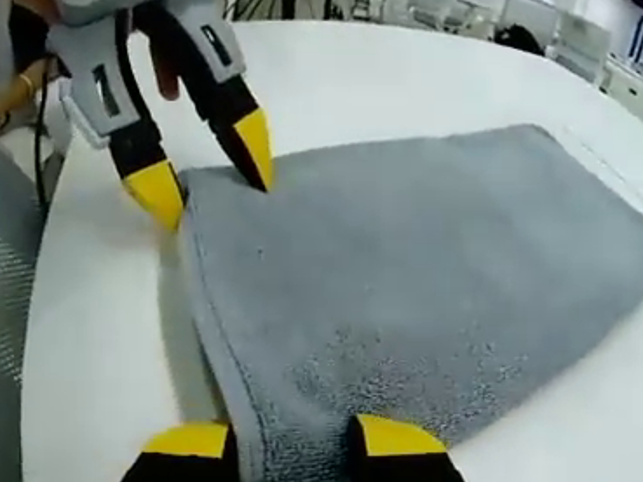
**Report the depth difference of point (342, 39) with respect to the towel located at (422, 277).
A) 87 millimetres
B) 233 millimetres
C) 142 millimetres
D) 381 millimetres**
D)

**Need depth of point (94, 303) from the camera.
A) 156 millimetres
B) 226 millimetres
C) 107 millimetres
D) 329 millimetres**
A)

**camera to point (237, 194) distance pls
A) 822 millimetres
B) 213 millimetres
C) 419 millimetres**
B)

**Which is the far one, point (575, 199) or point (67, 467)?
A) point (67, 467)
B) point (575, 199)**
B)

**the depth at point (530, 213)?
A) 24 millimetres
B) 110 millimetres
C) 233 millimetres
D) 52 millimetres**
C)

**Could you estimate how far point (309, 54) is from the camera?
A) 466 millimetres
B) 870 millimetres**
A)

